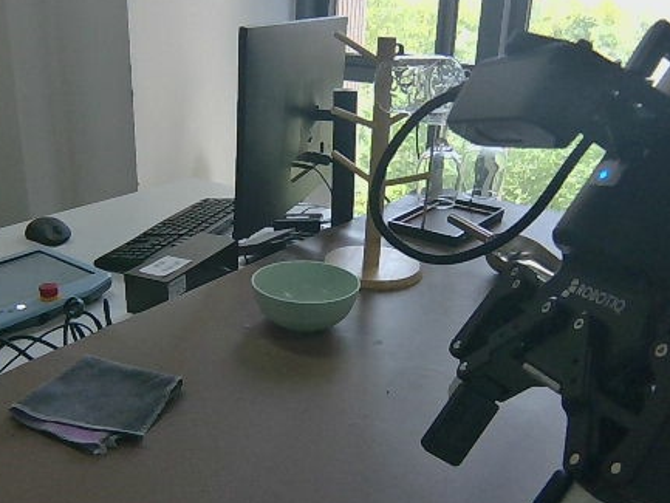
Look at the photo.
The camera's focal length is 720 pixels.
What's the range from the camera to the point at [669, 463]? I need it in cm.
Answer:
About 25.5 centimeters.
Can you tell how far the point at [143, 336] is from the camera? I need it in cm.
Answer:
About 83.7 centimeters.
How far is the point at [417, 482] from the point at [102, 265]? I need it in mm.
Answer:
About 880 millimeters.
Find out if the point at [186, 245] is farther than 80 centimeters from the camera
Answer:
Yes.
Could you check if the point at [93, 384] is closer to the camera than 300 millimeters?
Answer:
No.
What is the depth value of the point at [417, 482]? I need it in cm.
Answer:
About 61.4 centimeters.
